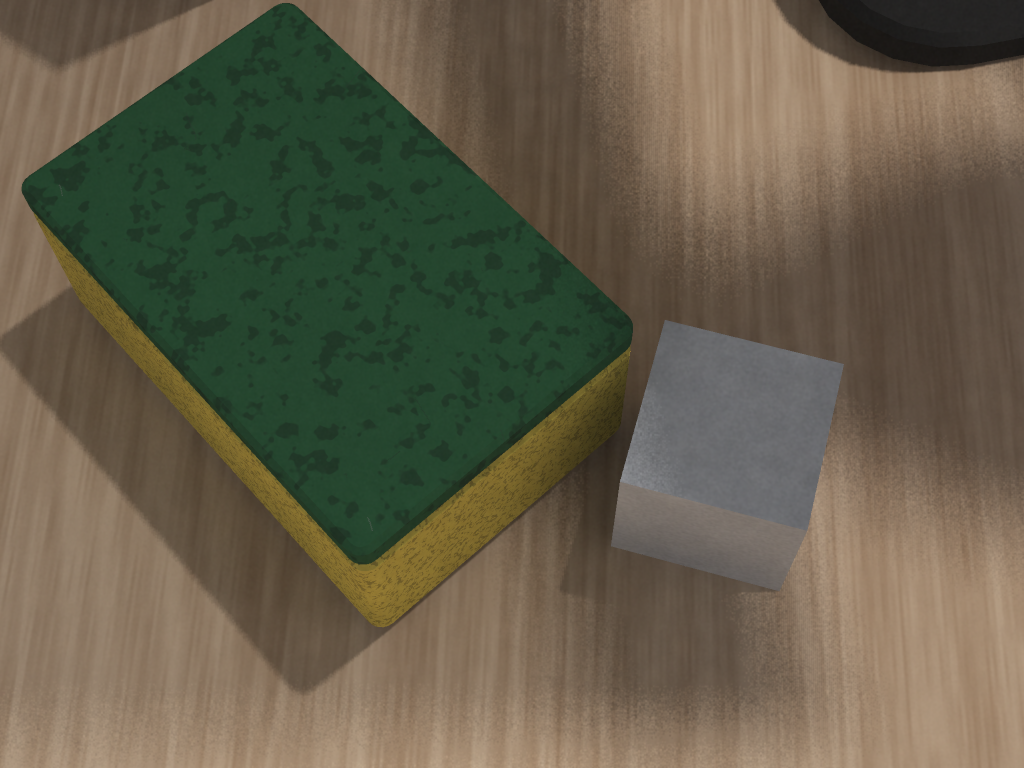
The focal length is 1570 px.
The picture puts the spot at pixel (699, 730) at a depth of 10.1 in.
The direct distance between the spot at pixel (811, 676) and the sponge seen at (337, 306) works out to 3.9 in.
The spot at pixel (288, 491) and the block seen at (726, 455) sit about 2.7 in from each other.
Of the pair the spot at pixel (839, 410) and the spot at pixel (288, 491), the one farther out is the spot at pixel (839, 410).
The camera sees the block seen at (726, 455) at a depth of 9.7 in.
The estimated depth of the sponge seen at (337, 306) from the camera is 9.7 in.
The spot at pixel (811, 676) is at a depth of 10.2 in.
